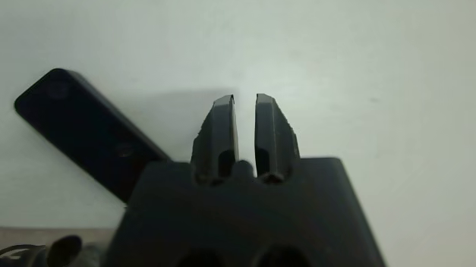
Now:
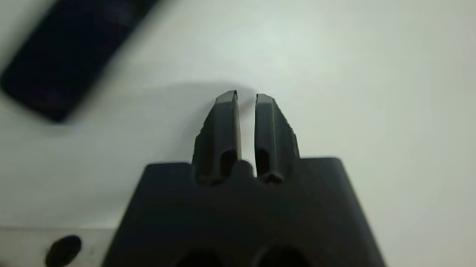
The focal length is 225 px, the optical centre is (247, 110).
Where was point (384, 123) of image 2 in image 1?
hidden
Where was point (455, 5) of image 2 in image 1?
[374, 102]
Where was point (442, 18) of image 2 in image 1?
[360, 116]
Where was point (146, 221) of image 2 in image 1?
on the gripper
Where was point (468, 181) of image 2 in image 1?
[459, 257]
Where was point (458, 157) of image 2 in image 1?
[436, 235]
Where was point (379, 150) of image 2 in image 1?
hidden
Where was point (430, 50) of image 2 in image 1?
[356, 144]
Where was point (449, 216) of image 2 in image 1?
out of view
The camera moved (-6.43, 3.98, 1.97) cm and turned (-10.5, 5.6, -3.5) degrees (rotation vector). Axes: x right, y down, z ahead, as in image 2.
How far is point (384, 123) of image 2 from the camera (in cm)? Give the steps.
Match in image 1: hidden, so can't triangulate
Depth by eye: about 16.5 cm
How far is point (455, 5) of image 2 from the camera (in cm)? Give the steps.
Match in image 1: (374, 102)
Lens distortion: too large to triangulate
Depth by eye: about 14.8 cm
